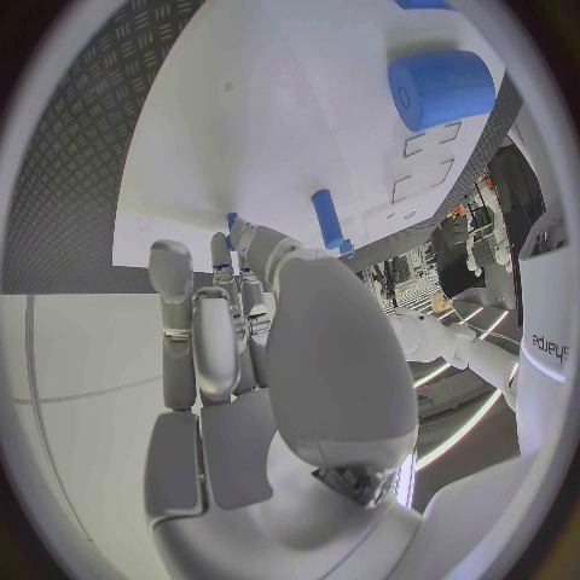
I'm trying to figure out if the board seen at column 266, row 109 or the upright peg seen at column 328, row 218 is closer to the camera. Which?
the board
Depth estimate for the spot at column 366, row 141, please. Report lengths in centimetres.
8.8 cm
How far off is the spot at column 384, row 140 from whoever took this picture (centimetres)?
8.7 cm
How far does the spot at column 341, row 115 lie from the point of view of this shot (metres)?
0.070 m
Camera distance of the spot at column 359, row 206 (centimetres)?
16.8 cm
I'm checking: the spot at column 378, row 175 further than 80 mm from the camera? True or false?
true
